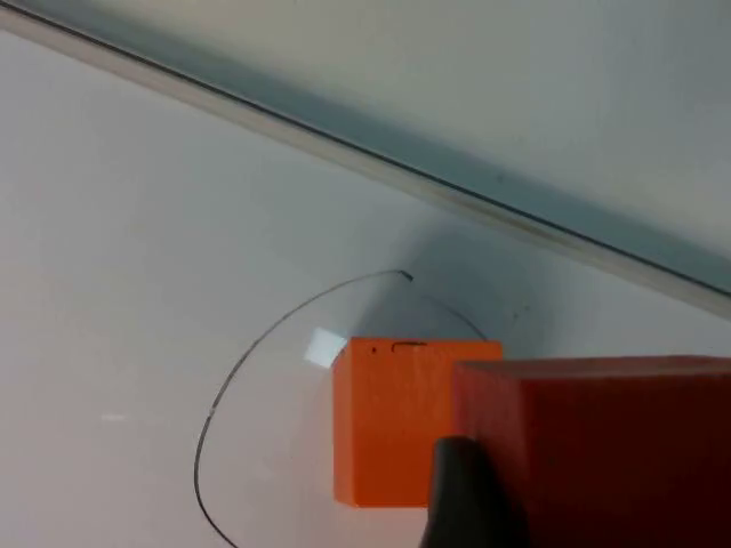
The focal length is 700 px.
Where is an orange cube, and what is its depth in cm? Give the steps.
Position in the image: (388, 424)
Edges: (417, 340), (417, 507)
Size in pixels = 507 - 340 = 167 px
True size ~ 4.7 cm
Distance = focal length * true size / size in pixels = 700 * 4.7 / 167 = 19.7 cm
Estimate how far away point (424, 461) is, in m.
0.201
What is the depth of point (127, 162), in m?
0.276
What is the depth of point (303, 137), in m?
0.287
